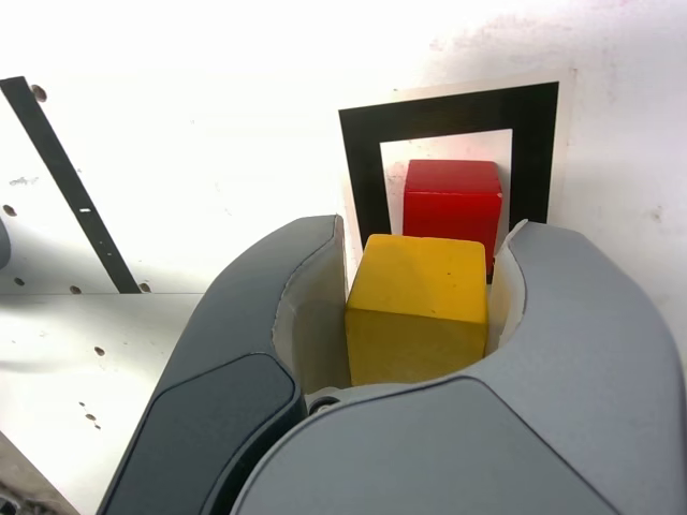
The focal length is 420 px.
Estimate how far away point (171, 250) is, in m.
0.274
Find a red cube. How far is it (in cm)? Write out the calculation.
Position in the image: (452, 197)
Edges: (404, 204), (498, 219)
Apparent size = √((498 − 404)² + (219 − 204)²) = 95 px
Actual size ≈ 3.9 cm
Depth = focal length × actual size ÷ apparent size = 420 × 3.9 ÷ 95 = 17.2 cm
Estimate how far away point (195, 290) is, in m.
0.290
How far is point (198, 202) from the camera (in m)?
0.249
